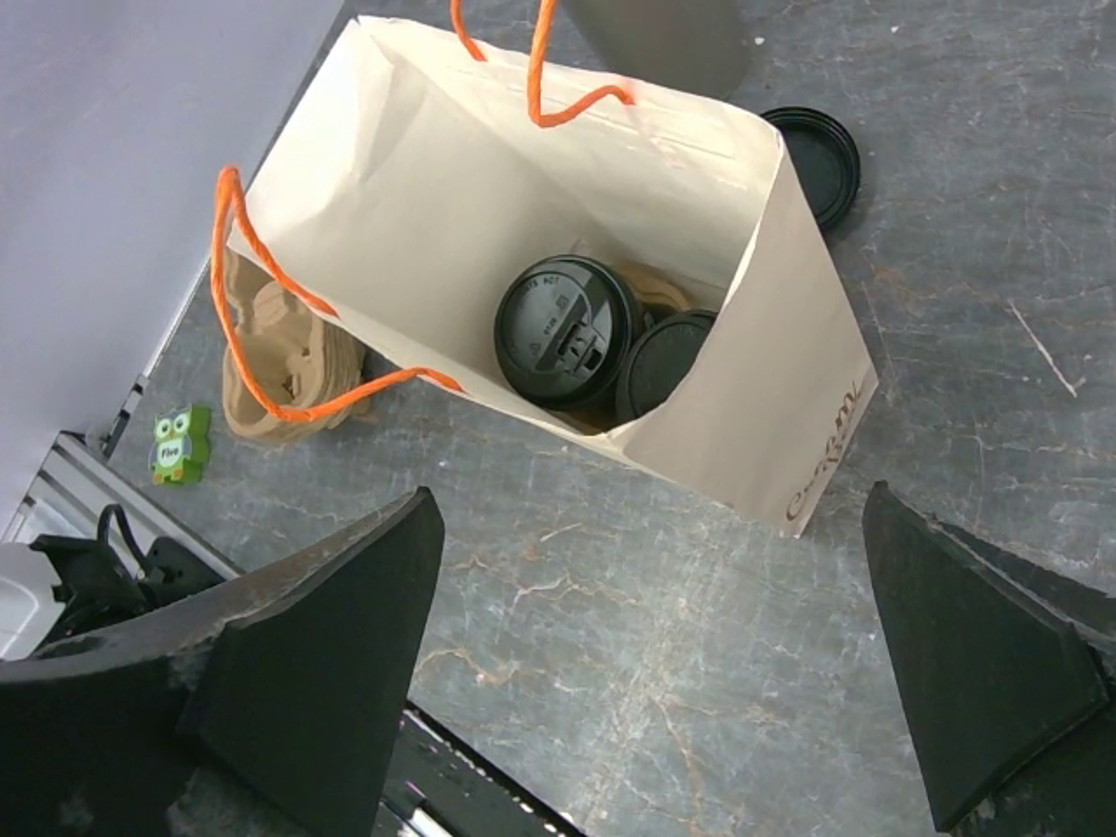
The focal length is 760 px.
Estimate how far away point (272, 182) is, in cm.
32.4
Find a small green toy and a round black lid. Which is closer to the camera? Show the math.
Small green toy: at (182, 445), depth ≈ 67.1 cm
Round black lid: at (567, 323), depth ≈ 42.3 cm
Compare the depths: 42.3 < 67.1
Closer to the camera: round black lid
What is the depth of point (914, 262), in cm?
48.1
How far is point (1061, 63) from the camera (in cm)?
47.7
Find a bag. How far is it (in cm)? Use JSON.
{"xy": [419, 192], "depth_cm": 37.7}
